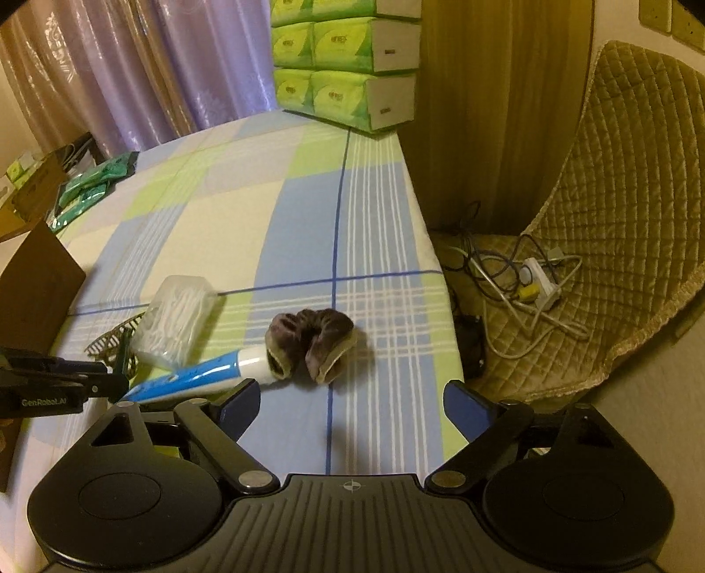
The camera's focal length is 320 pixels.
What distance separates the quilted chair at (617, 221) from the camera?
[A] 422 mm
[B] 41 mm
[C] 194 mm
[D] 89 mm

[A] 422 mm

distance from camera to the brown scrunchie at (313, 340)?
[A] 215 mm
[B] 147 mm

[A] 215 mm

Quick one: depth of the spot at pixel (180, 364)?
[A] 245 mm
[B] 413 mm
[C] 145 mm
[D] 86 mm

[A] 245 mm

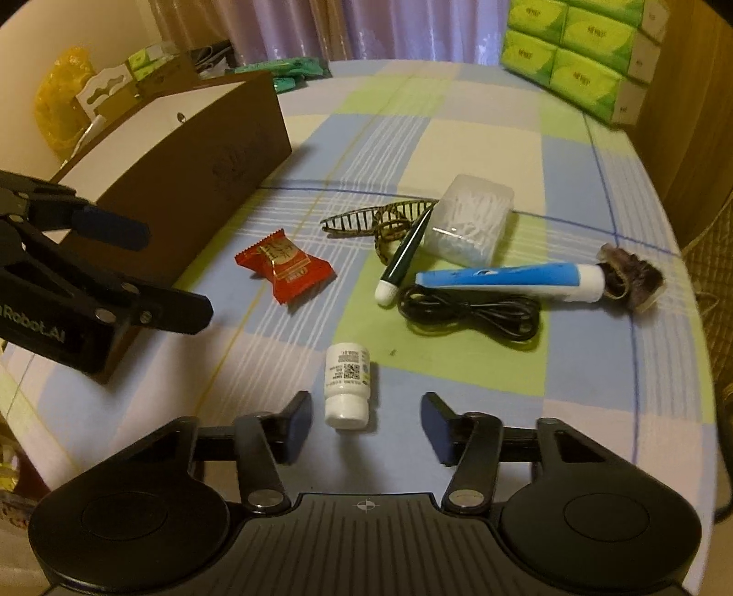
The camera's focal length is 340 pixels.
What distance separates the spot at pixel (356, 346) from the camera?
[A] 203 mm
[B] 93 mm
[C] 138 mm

[A] 203 mm

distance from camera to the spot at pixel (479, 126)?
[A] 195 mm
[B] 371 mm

[B] 371 mm

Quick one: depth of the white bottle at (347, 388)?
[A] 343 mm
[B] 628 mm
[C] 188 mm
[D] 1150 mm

[C] 188 mm

